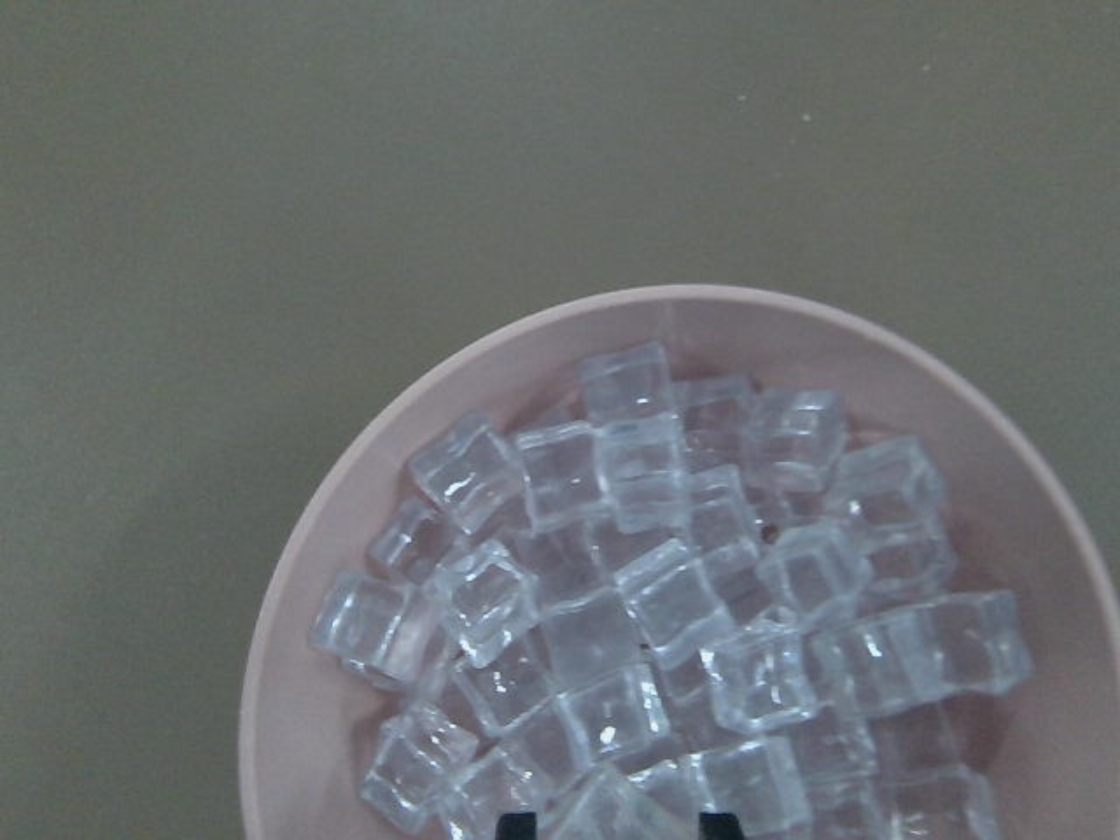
the ice @ column 468, row 471 span across = 25 millimetres
the ice @ column 468, row 471 depth from viewpoint = 218 millimetres
